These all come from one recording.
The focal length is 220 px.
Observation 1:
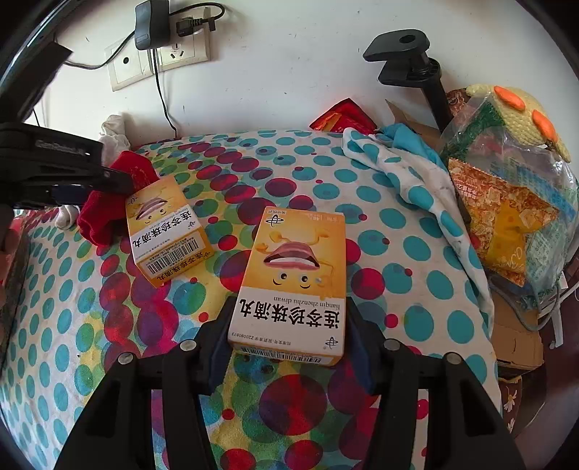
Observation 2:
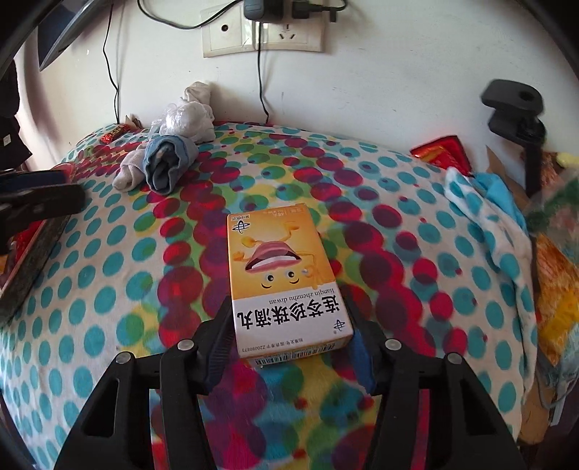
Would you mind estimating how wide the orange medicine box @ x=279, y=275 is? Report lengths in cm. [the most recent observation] ~5.0 centimetres
